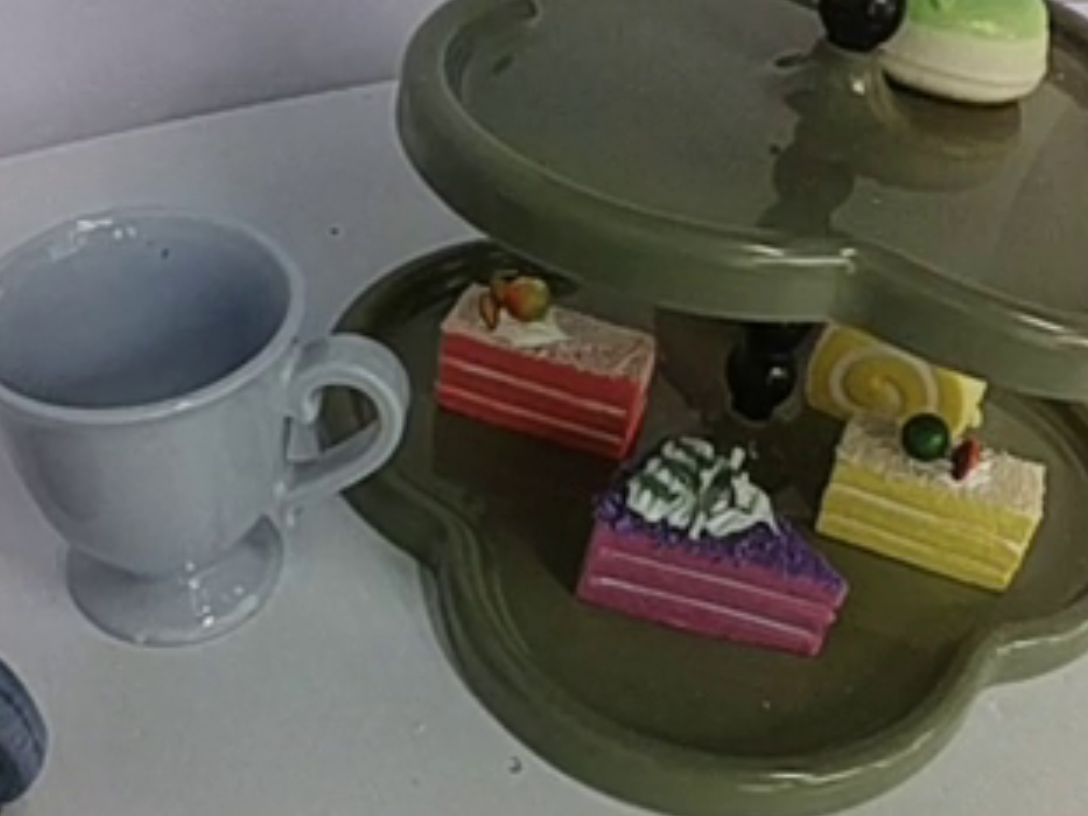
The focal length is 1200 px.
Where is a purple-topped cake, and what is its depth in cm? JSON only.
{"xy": [690, 555], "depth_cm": 32.0}
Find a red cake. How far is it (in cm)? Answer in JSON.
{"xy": [533, 365], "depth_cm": 36.9}
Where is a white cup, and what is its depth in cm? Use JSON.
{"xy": [176, 478], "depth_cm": 27.0}
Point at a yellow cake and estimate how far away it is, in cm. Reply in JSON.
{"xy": [953, 523], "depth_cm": 34.0}
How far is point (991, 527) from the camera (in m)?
0.336
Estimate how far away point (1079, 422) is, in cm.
39.6
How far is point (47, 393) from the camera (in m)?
0.294
